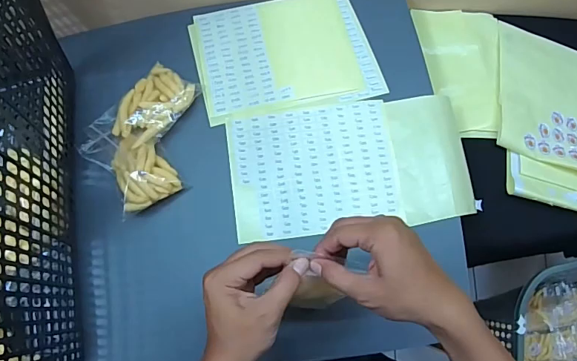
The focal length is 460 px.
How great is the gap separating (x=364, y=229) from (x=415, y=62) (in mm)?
321

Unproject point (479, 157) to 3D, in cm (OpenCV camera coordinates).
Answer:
(28.8, -3.7, 64.1)

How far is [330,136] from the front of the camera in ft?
1.882

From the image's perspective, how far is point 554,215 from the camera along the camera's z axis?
0.626 metres

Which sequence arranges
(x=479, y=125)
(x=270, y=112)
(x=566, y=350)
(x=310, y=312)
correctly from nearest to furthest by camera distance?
1. (x=310, y=312)
2. (x=270, y=112)
3. (x=479, y=125)
4. (x=566, y=350)

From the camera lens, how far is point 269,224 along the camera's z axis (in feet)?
1.809

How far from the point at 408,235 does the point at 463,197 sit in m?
0.239

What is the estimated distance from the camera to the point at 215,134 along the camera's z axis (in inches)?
22.71

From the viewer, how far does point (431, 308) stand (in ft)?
1.130

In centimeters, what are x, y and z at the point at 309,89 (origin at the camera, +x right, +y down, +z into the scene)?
(2.8, -11.8, 58.9)

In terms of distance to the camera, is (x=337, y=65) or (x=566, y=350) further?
(x=566, y=350)

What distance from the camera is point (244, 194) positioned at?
0.560m

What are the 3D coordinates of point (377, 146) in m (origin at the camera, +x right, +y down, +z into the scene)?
(0.113, -0.044, 0.570)

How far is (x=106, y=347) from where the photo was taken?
507mm

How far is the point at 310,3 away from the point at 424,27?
0.639ft

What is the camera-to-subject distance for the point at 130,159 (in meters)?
0.542

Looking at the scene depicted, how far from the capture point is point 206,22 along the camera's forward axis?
61.2 centimetres

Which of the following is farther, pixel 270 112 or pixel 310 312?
pixel 270 112

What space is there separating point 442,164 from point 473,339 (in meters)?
0.276

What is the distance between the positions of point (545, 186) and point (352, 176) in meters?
0.314

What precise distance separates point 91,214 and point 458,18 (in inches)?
24.96

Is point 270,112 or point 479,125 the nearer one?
point 270,112

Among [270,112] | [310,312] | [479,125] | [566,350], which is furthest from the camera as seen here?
[566,350]
